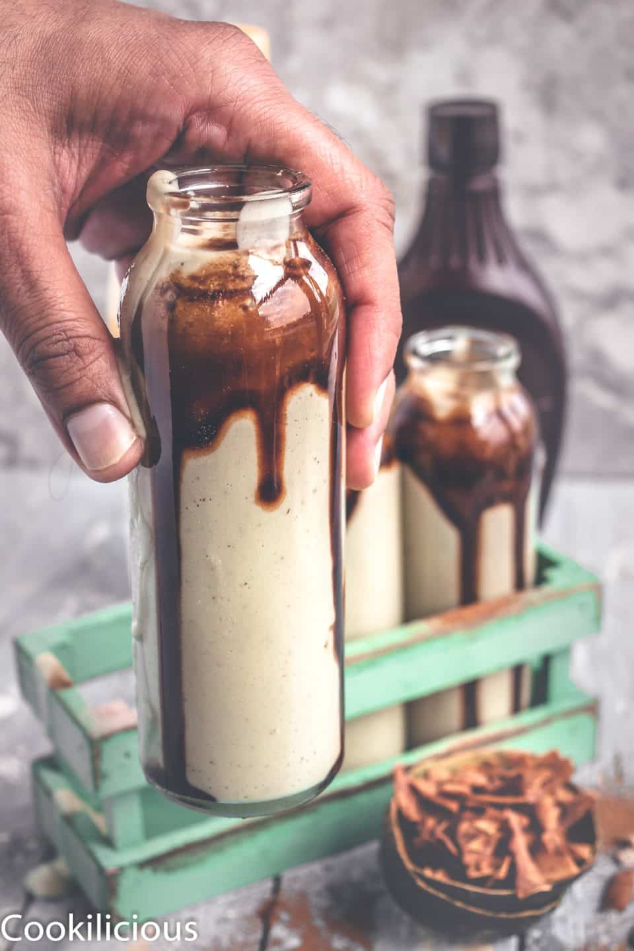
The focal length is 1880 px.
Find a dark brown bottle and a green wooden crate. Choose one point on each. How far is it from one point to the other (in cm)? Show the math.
Dark brown bottle: at (481, 263), depth ≈ 76.4 cm
Green wooden crate: at (348, 816), depth ≈ 65.2 cm
Gap in the image plane ≈ 21.2 cm
Depth gap = 76.4 − 65.2 = 11.2 cm
Total distance = √(gap in the image plane² + depth gap²) = √(21.2² + 11.2²) = 24.0 cm
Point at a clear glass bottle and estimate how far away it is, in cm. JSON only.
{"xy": [234, 489], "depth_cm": 48.9}
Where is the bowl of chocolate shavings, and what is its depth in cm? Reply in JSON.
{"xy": [486, 841], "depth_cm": 60.7}
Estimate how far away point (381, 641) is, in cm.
64.5
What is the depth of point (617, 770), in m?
0.70
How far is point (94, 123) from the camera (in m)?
0.52
